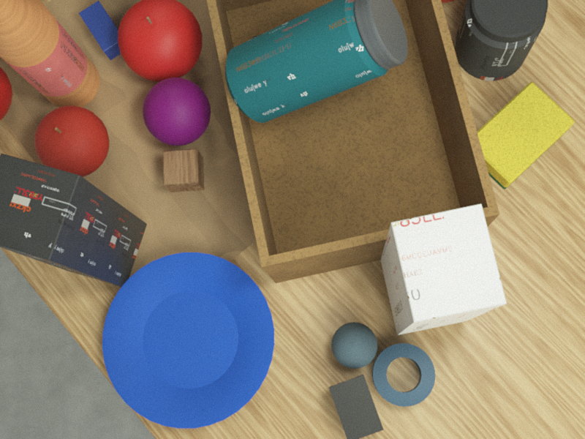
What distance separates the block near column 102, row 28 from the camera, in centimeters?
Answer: The camera's distance to the block near column 102, row 28 comes out to 79.0 cm.
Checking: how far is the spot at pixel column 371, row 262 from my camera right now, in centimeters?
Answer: In camera coordinates, the spot at pixel column 371, row 262 has a depth of 74.7 cm.
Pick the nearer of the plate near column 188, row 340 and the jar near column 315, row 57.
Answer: Of the plate near column 188, row 340 and the jar near column 315, row 57, the camera is closer to the jar.
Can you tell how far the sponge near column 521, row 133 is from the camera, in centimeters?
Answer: Relative to the camera, the sponge near column 521, row 133 sits at a depth of 73.0 cm.
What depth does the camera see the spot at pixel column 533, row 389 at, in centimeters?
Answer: From where the picture was taken, the spot at pixel column 533, row 389 is about 71.3 cm away.
